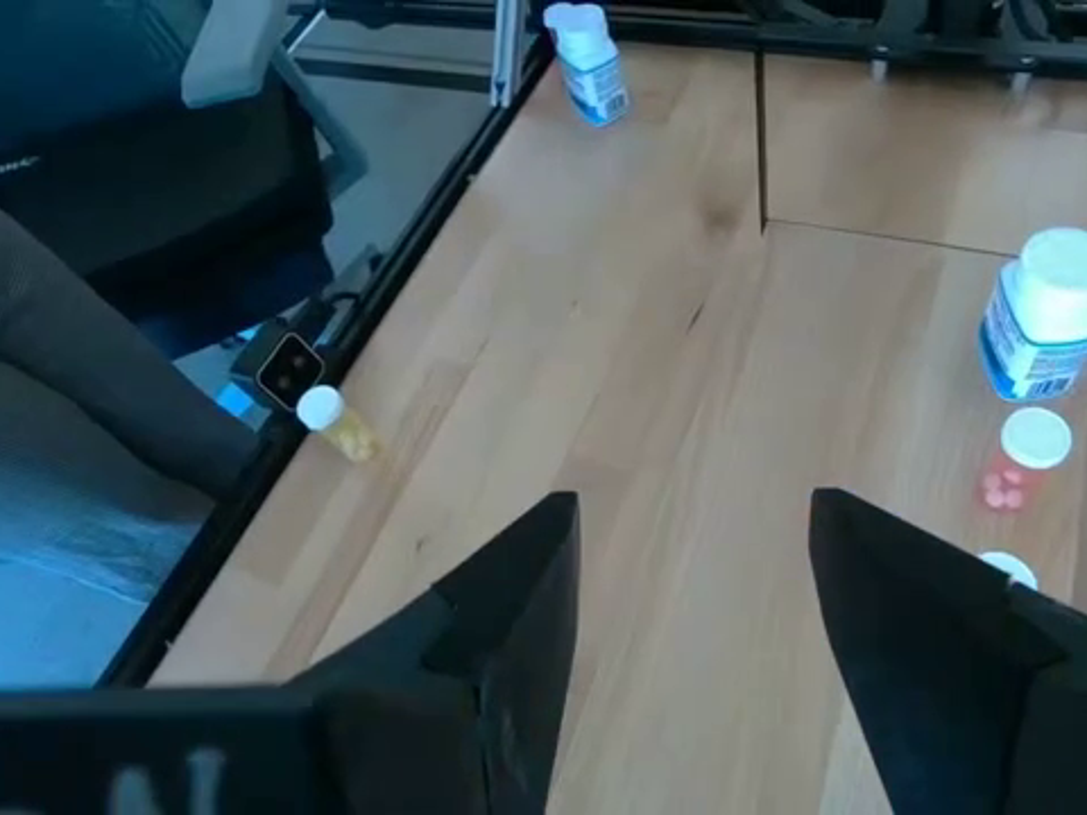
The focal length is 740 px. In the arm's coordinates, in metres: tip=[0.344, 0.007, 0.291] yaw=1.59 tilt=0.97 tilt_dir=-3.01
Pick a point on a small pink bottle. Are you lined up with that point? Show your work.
Small pink bottle: at (1033, 449)
Spot straight below the gripper: (753, 774)
Error right in the image ≈ 0.129 m
Error up in the image ≈ 0.113 m
Image right, in the arm's axes = (cos(yaw), sin(yaw)) = (cos(1.59), sin(1.59)) = (-0.019, 1.000)
Image up, in the arm's axes = (-sin(yaw), cos(yaw)) = (-1.000, -0.019)
Move = error right × image right + error up × image up = 0.129 × (-0.019, 1.000) + 0.113 × (-1.000, -0.019) = (-0.115, 0.127) m
Target = tip + move = (0.344, 0.007) + (-0.115, 0.127) = (0.229, 0.134) m
Distance to move = √((-0.115)² + 0.127²) = 0.171 m
Lined up (within 0.02 m)? 0.171 ≥ 0.02, so no
